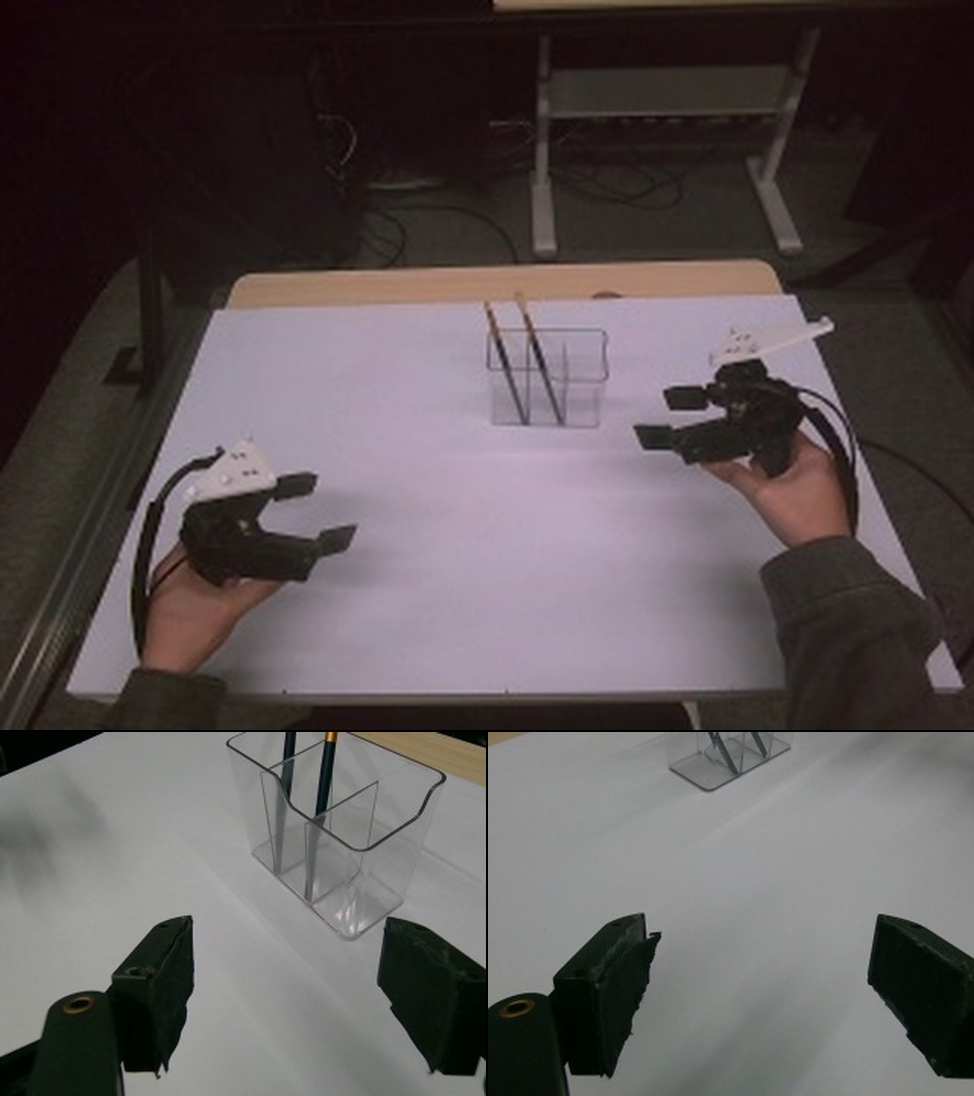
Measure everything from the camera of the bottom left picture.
The spot at pixel [257, 969] appears at a camera distance of 232 millimetres.
Between the spot at pixel [315, 1071] and the spot at pixel [430, 1025], the more distant from the lens is the spot at pixel [315, 1071].
The spot at pixel [377, 1035] sits 190 millimetres from the camera.
Checking the spot at pixel [141, 867] against the spot at pixel [252, 920], the one with less depth is the spot at pixel [252, 920].
